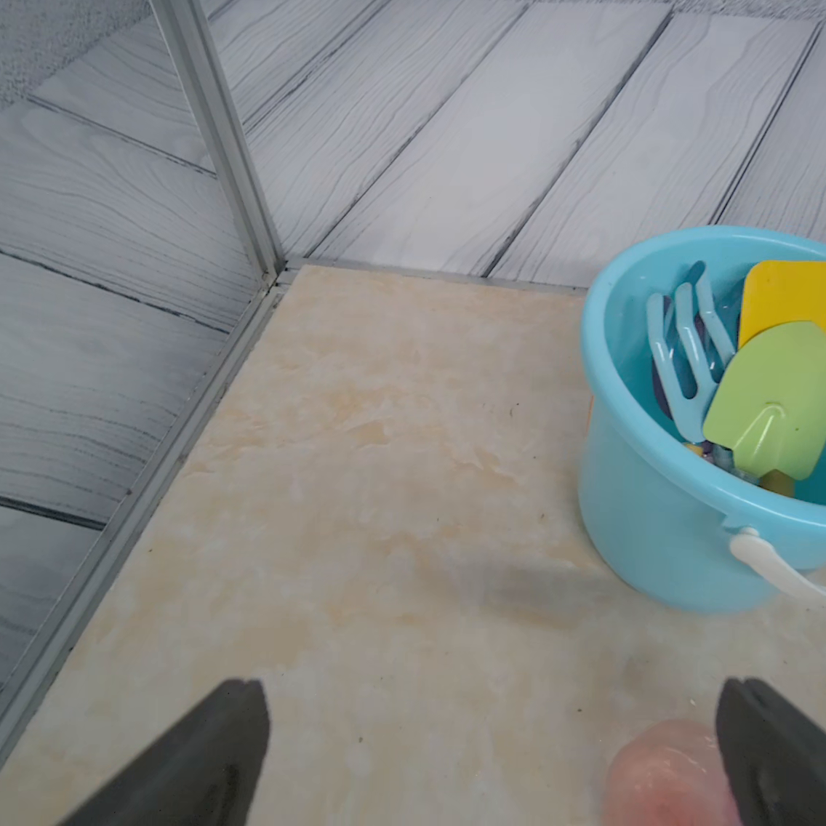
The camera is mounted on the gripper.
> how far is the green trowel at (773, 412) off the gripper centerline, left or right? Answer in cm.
Estimate: 18.3 cm to the right.
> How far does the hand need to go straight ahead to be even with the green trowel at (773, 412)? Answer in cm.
About 20.4 cm along the axis.
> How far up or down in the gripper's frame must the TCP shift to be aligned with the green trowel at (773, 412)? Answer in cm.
Go 4.7 cm down.
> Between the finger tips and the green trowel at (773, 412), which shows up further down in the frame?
The finger tips are further down in the frame.
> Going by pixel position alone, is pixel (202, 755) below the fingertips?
Yes.
